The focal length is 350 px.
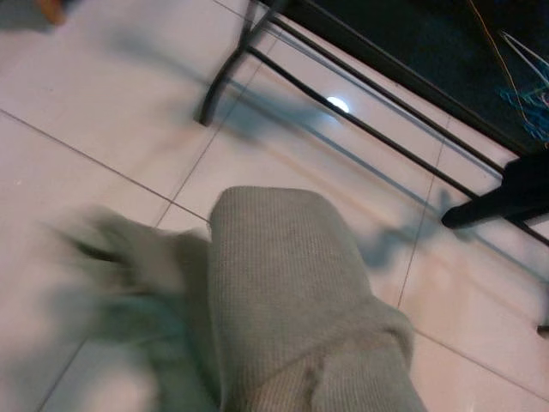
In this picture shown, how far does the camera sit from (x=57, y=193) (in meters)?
0.721

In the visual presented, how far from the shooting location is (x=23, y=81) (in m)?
0.790

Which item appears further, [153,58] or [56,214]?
[153,58]

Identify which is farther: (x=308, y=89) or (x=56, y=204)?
(x=308, y=89)

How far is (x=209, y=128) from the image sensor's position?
0.825 meters

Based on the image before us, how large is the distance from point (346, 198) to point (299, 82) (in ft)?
1.093

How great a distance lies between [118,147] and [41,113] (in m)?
0.188

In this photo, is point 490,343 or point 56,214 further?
point 490,343

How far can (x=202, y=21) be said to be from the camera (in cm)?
92.5

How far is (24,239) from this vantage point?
68.1 cm

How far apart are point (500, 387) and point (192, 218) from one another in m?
0.849

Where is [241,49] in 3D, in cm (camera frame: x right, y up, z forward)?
(-9.0, 39.0, 87.4)

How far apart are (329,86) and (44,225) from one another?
0.762 metres

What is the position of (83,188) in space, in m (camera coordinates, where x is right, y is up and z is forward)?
(-0.408, 0.035, 0.733)

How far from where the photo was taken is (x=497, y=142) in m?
1.142

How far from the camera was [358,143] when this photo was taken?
0.925m

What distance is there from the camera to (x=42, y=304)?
25.57 inches

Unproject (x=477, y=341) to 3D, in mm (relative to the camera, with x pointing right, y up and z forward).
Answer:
(505, -344, 879)

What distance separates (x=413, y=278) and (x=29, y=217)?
2.867 ft

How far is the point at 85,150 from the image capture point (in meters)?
0.759

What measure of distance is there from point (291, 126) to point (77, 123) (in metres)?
0.491
